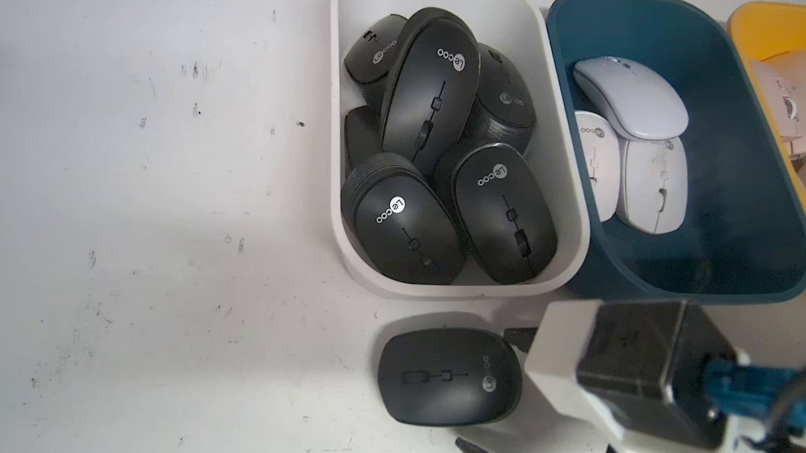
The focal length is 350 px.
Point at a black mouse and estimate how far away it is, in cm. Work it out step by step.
Position in the image: (486, 186)
Endpoints: (462, 229), (538, 186)
Size in pixels = √((538 - 462)² + (229 - 186)²) = 87 px
Physical size ≈ 5.6 cm
Distance = focal length · physical size / size in pixels = 350 · 5.6 / 87 = 22.5 cm
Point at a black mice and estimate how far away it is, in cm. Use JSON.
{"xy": [448, 373], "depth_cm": 22.8}
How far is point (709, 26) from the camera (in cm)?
29.3
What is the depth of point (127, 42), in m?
0.30
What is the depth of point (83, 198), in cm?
25.4
